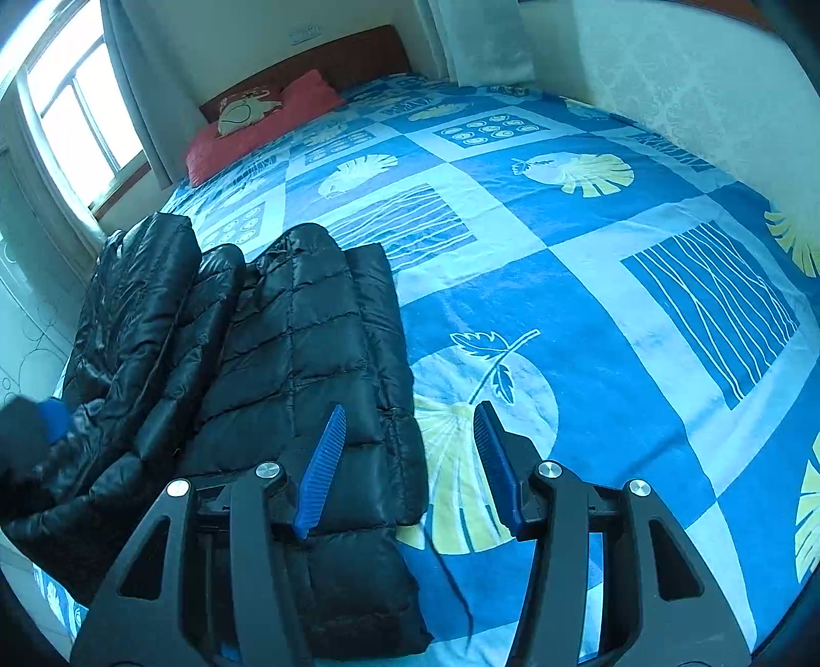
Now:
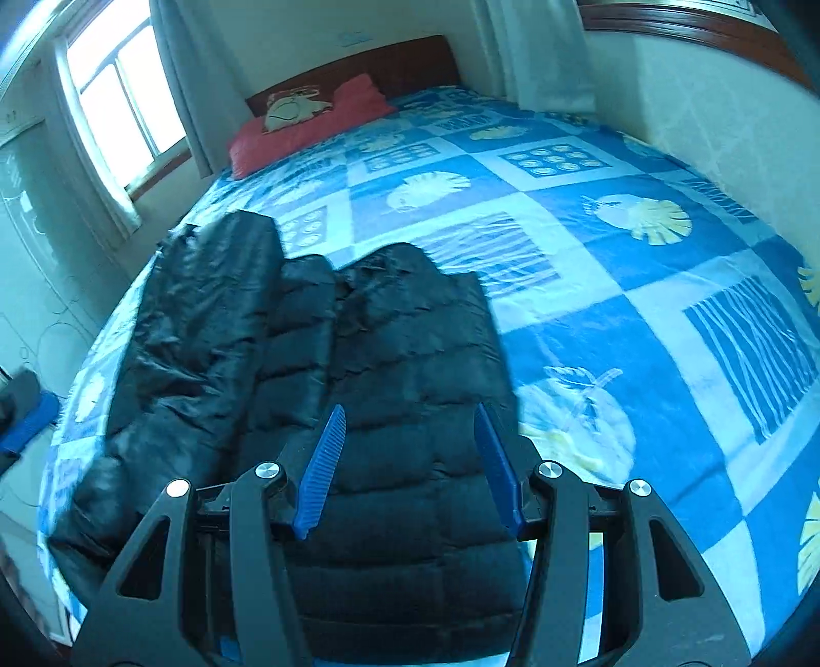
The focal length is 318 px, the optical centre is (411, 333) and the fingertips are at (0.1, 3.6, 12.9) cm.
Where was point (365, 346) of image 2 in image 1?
[254, 327]
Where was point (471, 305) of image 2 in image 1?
[365, 276]
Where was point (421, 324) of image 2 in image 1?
[302, 298]
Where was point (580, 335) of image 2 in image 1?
[493, 296]
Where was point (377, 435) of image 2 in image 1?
[250, 413]
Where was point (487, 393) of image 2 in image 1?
[356, 362]
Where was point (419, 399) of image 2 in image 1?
[290, 374]
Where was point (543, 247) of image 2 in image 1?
[461, 212]
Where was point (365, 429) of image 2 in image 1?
[241, 408]
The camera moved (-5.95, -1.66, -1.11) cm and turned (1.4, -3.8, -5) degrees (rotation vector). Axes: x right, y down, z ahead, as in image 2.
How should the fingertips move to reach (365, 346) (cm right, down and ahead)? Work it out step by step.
Same point in image 1: (254, 327)
Lens distortion: too large to triangulate
Estimated depth: about 21.6 cm
Right of the camera = (x - centre x) * depth / focal length = (365 - 411) * 21.6 / 318 = -3.1 cm
Down from the camera = (y - centre y) * depth / focal length = (346 - 333) * 21.6 / 318 = 0.9 cm
Offset = (right, down, depth) - fingertips = (-3.1, 0.9, 21.6) - (0.1, 3.6, 12.9) = (-3.2, -2.7, 8.7) cm
Would the fingertips close on that exact spot? no
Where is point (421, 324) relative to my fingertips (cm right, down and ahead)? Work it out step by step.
Same point in image 1: (302, 298)
Lens distortion: small
With the camera's turn undone = (302, 298) rotated by (-1.4, 3.8, 5) degrees = (328, 298)
Disparity in x = 328 - 421 = -93 px
Pixels from centre = 328 - 411 = -83 px
Depth = (focal length * move right - pixels from centre * move ahead) / disparity = (318 * (-5.95) - (-83) * (-1.11)) / (-93) = (-1892.1 - 92.13) / (-93) = -1984.23 / (-93) = 21.3 cm
Right of the camera = (x - centre x) * depth / focal length = (421 - 411) * 21.3 / 318 = 0.7 cm
Down from the camera = (y - centre y) * depth / focal length = (324 - 333) * 21.3 / 318 = -0.6 cm
Offset = (right, down, depth) - fingertips = (0.7, -0.6, 21.3) - (0.1, 3.6, 12.9) = (0.6, -4.2, 8.4) cm
Would the fingertips close on that exact spot? no
